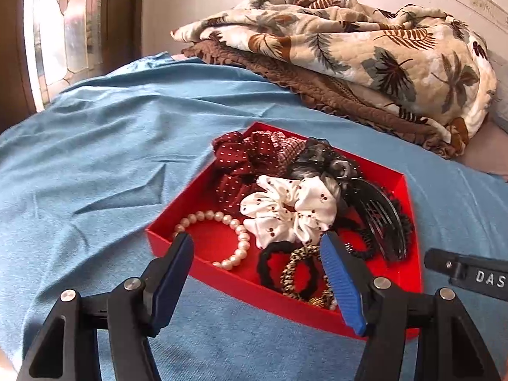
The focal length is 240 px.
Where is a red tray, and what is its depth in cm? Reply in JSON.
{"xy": [241, 283], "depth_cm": 15.4}
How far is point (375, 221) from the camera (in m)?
0.234
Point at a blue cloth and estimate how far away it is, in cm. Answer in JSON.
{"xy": [54, 208], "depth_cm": 19.1}
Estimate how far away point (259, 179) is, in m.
0.232
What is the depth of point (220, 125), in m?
0.395
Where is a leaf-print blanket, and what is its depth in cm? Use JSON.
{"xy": [421, 59], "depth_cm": 39.8}
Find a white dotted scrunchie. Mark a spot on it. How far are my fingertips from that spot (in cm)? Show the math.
Where the fingertips would meet: at (257, 235), depth ≈ 13.1 cm
White dotted scrunchie: at (273, 222), depth ≈ 20.6 cm
Ahead = object depth - fingertip depth = 20.6 - 13.1 = 7.5 cm
Right of the fingertips ≈ 1.4 cm
Down from the fingertips ≈ 0.8 cm
Total distance = √(ahead² + right² + down²) = √(7.5² + 1.4² + 0.8²) = 7.7 cm
